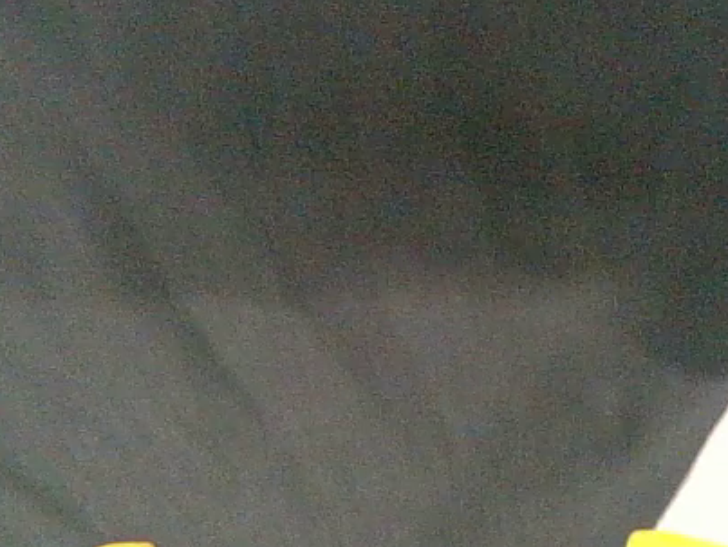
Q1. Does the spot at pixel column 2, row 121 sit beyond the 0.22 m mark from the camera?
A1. no

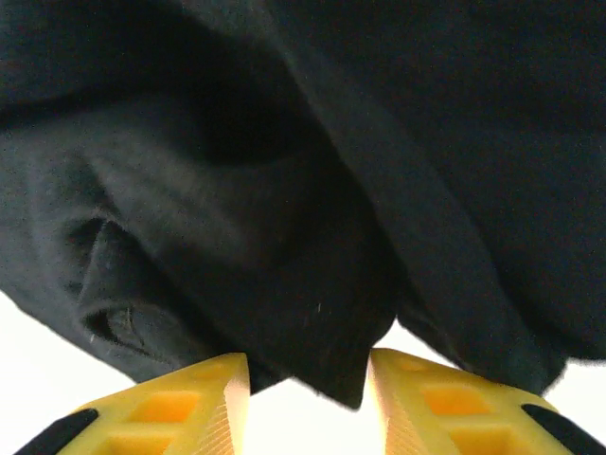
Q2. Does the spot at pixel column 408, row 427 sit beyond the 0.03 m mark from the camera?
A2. yes

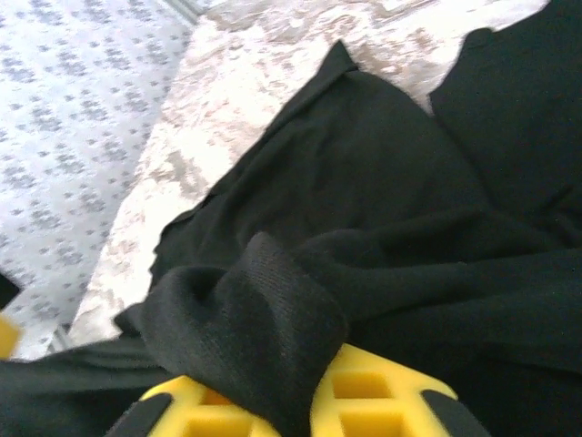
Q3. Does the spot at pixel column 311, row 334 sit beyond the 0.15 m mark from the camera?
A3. no

